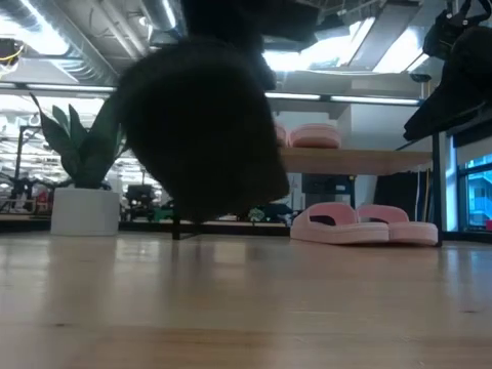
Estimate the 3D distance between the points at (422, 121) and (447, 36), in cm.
10.1
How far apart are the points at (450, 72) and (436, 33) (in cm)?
6.5
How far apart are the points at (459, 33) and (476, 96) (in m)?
0.08
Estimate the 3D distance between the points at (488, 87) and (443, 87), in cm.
4.1
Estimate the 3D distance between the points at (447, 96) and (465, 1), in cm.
10.1
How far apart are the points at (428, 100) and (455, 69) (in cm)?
3.9
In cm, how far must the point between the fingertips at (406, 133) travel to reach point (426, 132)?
3.6
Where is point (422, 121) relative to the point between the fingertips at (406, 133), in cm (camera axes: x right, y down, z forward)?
0.2, -0.8, -3.6
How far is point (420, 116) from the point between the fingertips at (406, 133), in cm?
3.8
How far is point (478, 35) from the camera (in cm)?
30.2
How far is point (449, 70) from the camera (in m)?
0.34
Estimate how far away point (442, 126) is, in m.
0.42
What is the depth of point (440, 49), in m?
0.40
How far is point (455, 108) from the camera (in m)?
0.35
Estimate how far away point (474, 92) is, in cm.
33.1
